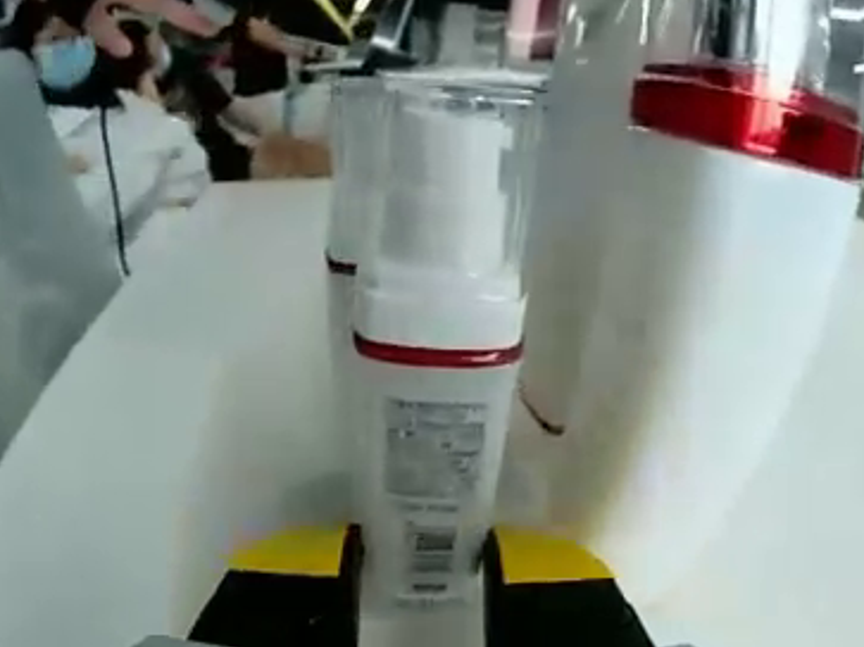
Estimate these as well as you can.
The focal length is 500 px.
Q1. Along the viewing direction, how far away is the red-collared pump bottle at 439,303, in cm? No need to be exact.
A1. 8

